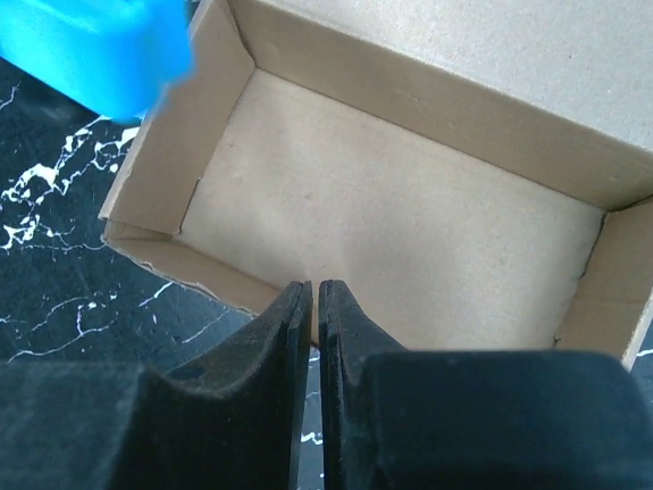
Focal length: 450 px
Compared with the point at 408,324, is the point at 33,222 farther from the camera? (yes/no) Yes.
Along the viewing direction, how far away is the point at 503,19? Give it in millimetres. 144
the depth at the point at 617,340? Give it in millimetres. 145
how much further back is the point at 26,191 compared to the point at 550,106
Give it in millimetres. 95
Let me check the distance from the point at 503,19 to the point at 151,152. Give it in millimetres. 137
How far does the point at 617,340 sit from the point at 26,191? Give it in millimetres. 279
